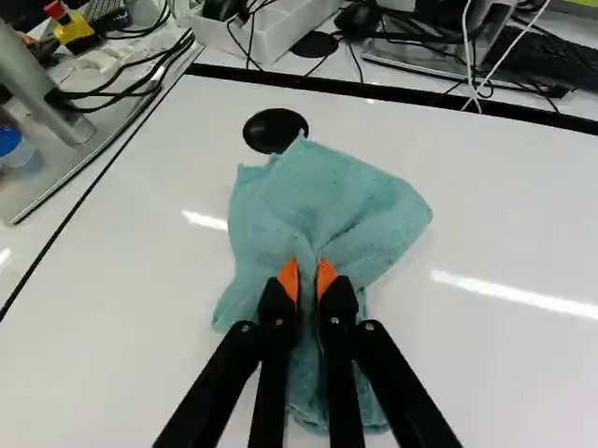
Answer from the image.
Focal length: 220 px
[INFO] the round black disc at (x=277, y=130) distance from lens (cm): 30
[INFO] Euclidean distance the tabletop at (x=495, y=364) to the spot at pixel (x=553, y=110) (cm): 38
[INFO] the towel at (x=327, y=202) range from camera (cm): 22
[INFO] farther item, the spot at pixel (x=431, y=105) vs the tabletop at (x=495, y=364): spot at pixel (x=431, y=105)
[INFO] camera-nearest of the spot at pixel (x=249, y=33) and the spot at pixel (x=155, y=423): spot at pixel (x=155, y=423)
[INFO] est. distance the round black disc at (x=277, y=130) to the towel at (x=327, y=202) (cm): 15
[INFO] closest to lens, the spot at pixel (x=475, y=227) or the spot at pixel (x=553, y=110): spot at pixel (x=475, y=227)
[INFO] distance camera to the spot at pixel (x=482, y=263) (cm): 22
